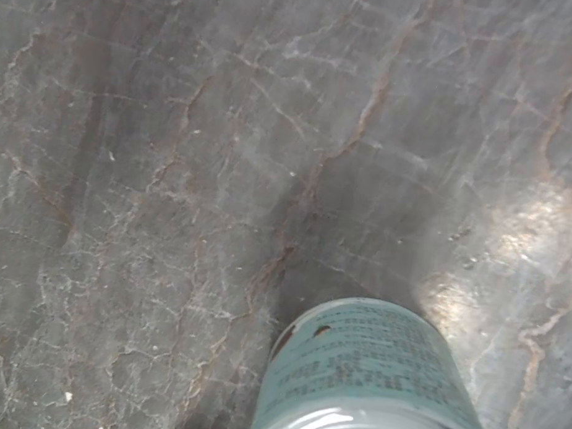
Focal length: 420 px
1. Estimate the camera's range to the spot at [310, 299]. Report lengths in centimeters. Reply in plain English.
Seen from the camera, the spot at [310, 299] lies at a depth of 16 cm.
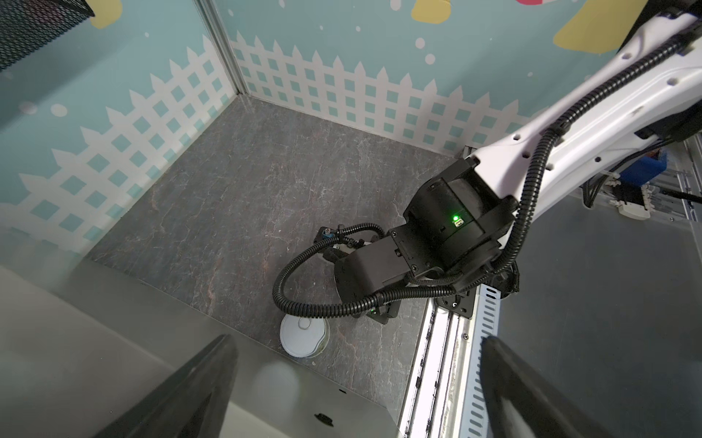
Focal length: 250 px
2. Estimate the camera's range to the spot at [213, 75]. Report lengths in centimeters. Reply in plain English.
Seen from the camera, the spot at [213, 75] lies at a depth of 73 cm.
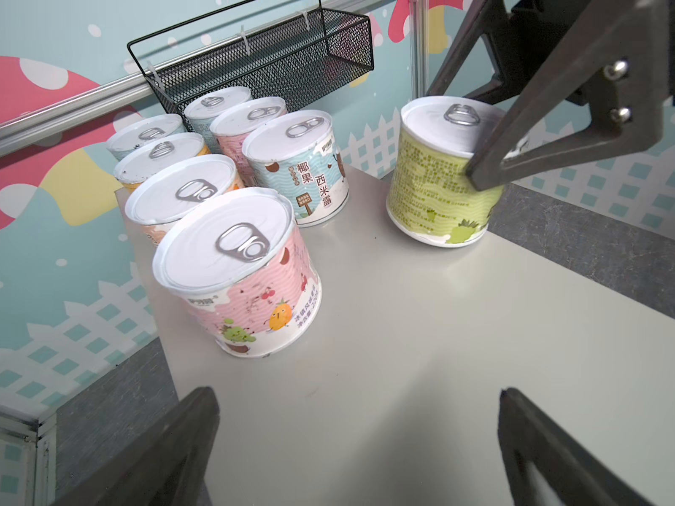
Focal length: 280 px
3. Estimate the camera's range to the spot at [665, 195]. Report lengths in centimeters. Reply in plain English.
Seen from the camera, the spot at [665, 195] lies at a depth of 53 cm.
